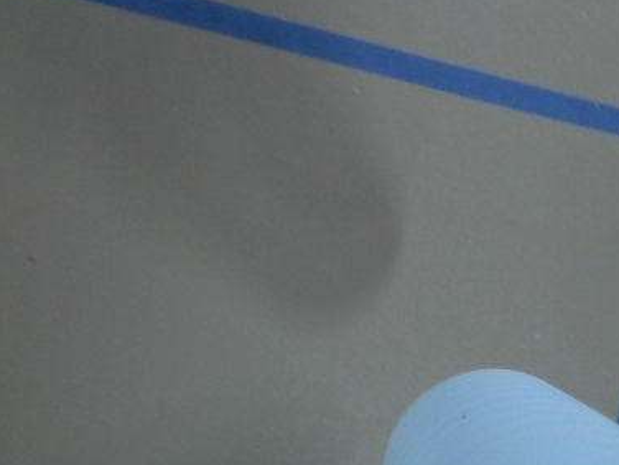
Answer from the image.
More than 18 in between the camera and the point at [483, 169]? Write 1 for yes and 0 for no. 0
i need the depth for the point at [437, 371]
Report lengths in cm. 28.7
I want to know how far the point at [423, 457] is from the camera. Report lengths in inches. 7.5
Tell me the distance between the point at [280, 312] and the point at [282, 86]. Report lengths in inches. 3.1
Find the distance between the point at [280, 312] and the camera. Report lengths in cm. 27.2
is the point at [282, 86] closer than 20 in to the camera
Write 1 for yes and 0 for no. 1
